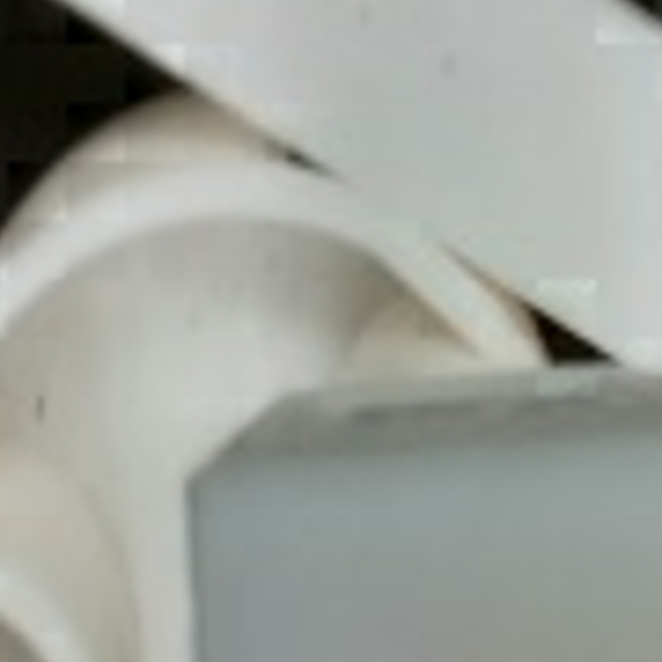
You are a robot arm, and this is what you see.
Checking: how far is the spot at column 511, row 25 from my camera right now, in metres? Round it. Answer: approx. 0.12 metres
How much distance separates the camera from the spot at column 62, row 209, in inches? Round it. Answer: approx. 5 inches
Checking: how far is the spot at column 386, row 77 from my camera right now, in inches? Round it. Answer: approx. 5 inches
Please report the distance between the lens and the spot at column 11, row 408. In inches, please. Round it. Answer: approx. 6 inches
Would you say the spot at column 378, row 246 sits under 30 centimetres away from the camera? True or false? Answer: true
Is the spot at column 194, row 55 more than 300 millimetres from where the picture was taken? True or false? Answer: false
